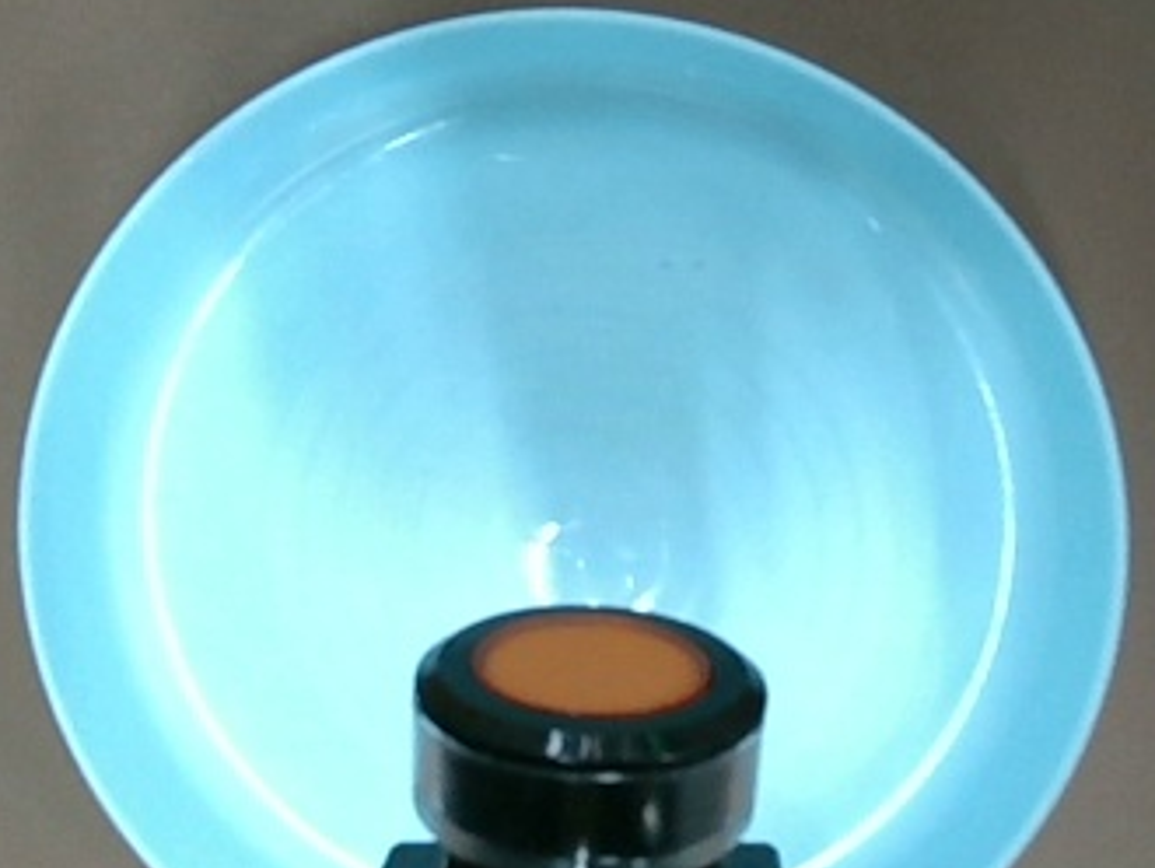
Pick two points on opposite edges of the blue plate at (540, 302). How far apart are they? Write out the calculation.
Actual span ~ 18.2 cm
Edges: (22, 484), (1121, 498)
Span in pixels = sqrt((1121 - 22)**2 + (498 - 484)**2) = 1099 px
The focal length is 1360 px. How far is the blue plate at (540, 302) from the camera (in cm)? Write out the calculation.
Depth = focal length * actual span / span in pixels = 1360 * 18.2 / 1099 = 22.5 cm
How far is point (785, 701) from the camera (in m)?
0.247
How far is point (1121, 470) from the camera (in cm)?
24.3
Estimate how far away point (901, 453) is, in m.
0.236
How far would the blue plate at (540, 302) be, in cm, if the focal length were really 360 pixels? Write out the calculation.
Depth = focal length * actual span / span in pixels = 360 * 18.2 / 1099 = 6.0 cm
